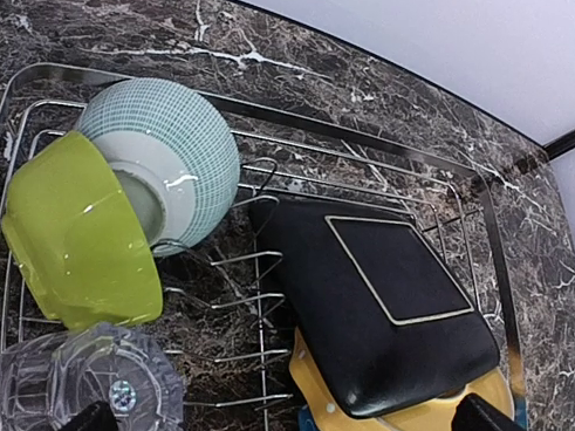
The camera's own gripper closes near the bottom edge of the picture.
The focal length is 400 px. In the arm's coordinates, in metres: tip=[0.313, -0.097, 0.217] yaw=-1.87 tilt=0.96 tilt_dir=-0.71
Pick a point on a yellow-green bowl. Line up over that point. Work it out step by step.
Yellow-green bowl: pixel (79, 230)
Where the gripper would land: (185, 407)
Error right in the image ≈ -0.057 m
Error up in the image ≈ 0.070 m
Image right, in the arm's axes = (cos(yaw), sin(yaw)) = (cos(-1.87), sin(-1.87)) = (-0.295, -0.956)
Image up, in the arm's axes = (-sin(yaw), cos(yaw)) = (0.956, -0.295)
Move = error right · image right + error up · image up = -0.057 · (-0.295, -0.956) + 0.070 · (0.956, -0.295) = (0.084, 0.034) m
New position = tip + move = (0.313, -0.097) + (0.084, 0.034) = (0.397, -0.063) m
Length of the move = √(0.084² + 0.034²) = 0.091 m
Lined up before moving (within 0.02 m)? 0.091 ≥ 0.02, so no
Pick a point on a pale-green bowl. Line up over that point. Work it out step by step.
Pale-green bowl: pixel (165, 152)
Where the gripper would land: (185, 407)
Error right in the image ≈ -0.023 m
Error up in the image ≈ 0.119 m
Image right, in the arm's axes = (cos(yaw), sin(yaw)) = (cos(-1.87), sin(-1.87)) = (-0.295, -0.956)
Image up, in the arm's axes = (-sin(yaw), cos(yaw)) = (0.956, -0.295)
Move = error right · image right + error up · image up = -0.023 · (-0.295, -0.956) + 0.119 · (0.956, -0.295) = (0.121, -0.013) m
New position = tip + move = (0.313, -0.097) + (0.121, -0.013) = (0.434, -0.110) m
Length of the move = √(0.121² + (-0.013)²) = 0.122 m
Lined up before moving (within 0.02 m)? 0.122 ≥ 0.02, so no
